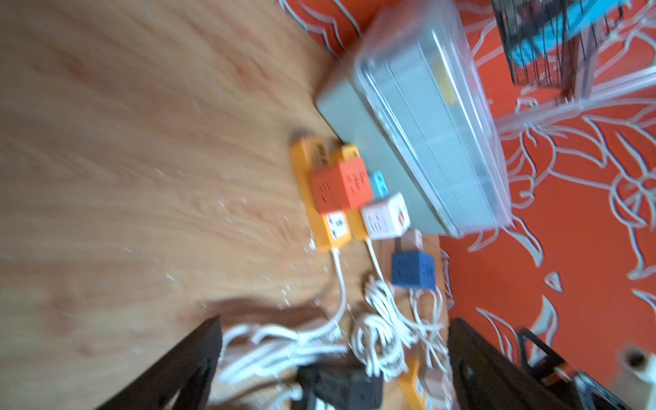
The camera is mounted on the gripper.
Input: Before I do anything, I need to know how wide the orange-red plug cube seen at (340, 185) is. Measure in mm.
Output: Approximately 79 mm.
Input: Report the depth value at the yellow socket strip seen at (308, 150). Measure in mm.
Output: Approximately 331 mm.
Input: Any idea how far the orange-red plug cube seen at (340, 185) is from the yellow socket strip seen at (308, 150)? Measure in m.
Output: Approximately 0.076 m.
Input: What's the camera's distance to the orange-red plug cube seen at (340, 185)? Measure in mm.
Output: Approximately 295 mm.
